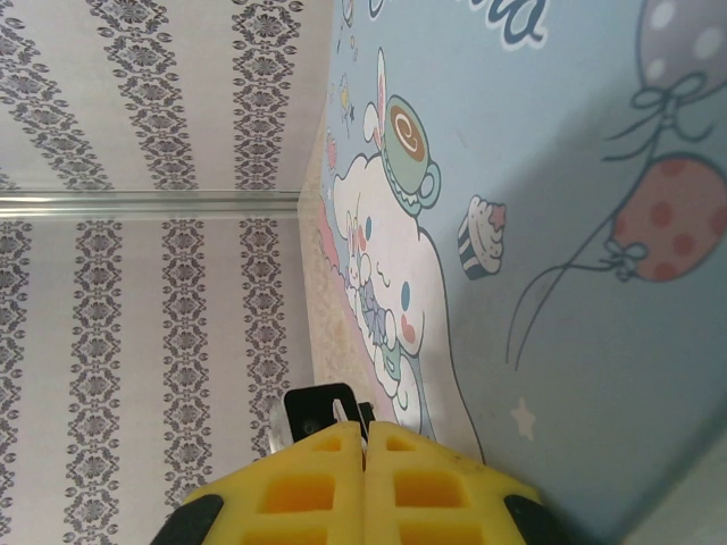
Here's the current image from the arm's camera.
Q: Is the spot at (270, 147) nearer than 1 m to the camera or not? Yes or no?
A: Yes
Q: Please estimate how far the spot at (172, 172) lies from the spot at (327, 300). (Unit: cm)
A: Approximately 36.3 cm
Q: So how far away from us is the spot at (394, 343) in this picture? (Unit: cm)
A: Approximately 12.0 cm
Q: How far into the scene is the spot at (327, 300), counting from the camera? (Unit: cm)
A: Approximately 58.4 cm
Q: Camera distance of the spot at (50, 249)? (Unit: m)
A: Approximately 0.732 m
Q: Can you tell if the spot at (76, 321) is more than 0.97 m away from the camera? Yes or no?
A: No
